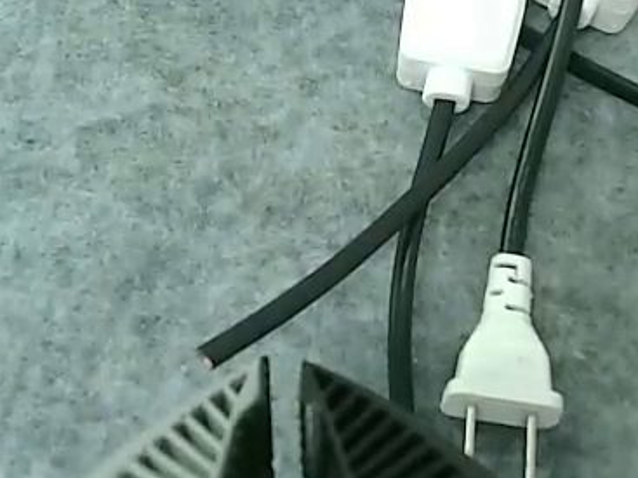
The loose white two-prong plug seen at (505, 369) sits 14.6 centimetres from the camera.
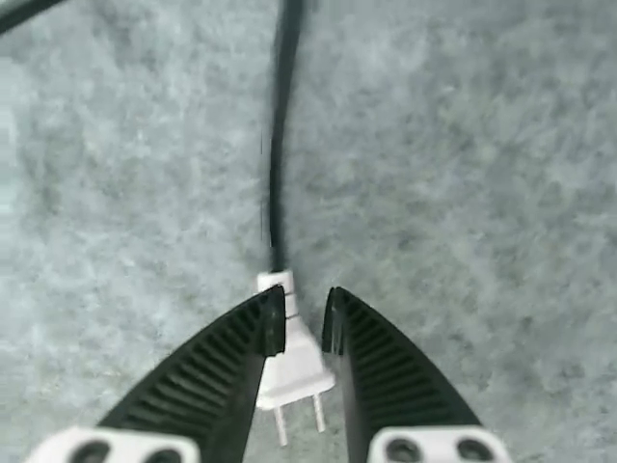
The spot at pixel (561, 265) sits 13.3 centimetres from the camera.
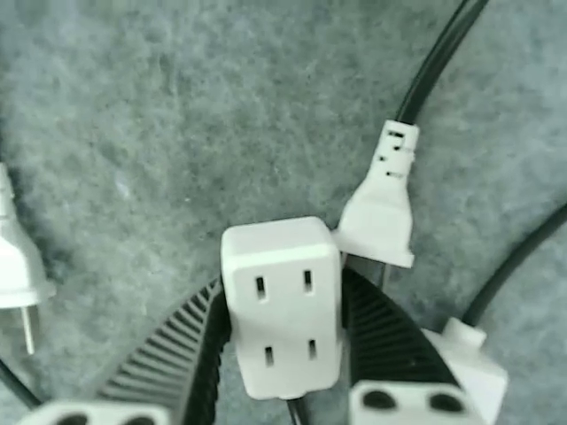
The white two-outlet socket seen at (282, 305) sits 10.3 centimetres from the camera.
